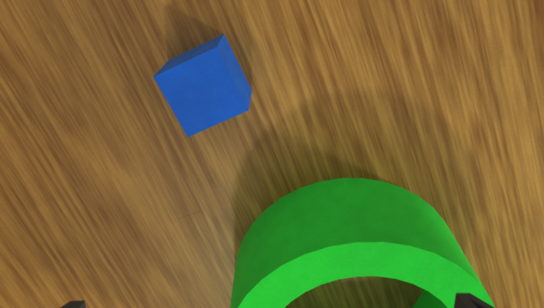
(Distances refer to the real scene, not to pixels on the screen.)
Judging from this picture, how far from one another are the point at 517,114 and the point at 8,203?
0.219m

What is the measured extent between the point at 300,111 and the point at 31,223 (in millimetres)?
131

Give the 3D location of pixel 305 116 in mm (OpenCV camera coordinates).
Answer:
(14, -15, 196)

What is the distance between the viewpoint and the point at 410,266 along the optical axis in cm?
16.7

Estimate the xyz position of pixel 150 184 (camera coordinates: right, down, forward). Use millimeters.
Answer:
(-52, 13, 210)

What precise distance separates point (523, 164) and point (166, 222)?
15.6cm

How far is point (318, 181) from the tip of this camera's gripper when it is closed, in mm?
99

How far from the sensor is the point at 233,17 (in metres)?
0.181

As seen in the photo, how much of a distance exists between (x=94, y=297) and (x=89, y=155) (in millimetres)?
76

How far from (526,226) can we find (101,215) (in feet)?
0.623

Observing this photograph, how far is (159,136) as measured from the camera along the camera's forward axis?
20.1cm

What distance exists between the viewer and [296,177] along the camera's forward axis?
0.680ft

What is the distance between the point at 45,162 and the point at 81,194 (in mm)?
20

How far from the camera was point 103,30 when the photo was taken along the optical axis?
0.183m

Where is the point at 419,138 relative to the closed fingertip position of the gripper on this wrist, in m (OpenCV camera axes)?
(0.061, -0.042, 0.085)

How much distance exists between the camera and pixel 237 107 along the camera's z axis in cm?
16.9

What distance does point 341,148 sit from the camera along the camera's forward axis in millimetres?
202

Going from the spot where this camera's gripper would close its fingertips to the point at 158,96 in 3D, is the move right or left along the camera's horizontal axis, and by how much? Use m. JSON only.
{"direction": "left", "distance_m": 0.045}

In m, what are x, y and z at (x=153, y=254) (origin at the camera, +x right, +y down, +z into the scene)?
(-0.055, 0.047, 0.225)

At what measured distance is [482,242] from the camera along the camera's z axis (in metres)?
0.220

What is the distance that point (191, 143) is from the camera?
20.2 centimetres
